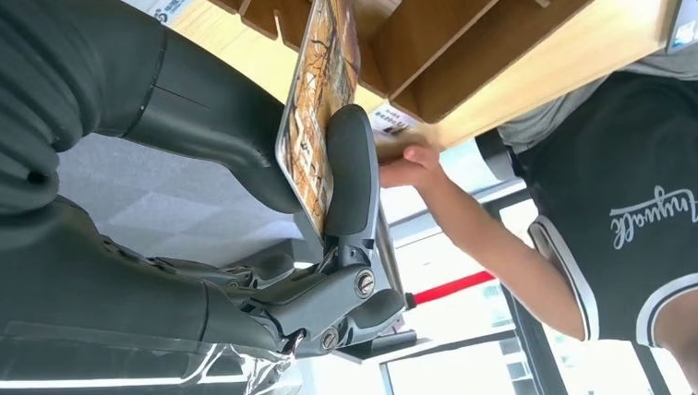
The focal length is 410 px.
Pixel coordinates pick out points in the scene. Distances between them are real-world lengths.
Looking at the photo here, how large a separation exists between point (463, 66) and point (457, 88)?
0.043ft

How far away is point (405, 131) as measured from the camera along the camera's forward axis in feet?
1.730

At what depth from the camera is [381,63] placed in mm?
268

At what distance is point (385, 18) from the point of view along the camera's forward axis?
0.269 m

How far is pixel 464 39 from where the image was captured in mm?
254

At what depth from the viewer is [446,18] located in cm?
23.5

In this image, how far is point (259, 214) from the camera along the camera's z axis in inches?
99.72

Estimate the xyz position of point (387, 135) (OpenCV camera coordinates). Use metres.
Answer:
(0.048, -0.079, 0.525)

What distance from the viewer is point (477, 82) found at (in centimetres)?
24.6

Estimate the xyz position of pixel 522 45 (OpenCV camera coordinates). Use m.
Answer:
(0.097, -0.085, 0.233)

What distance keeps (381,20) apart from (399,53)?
0.104ft

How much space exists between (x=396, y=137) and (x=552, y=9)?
0.315m

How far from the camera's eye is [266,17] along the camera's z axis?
23.5cm

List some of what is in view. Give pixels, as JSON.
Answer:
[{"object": "patterned card", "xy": [318, 101]}]
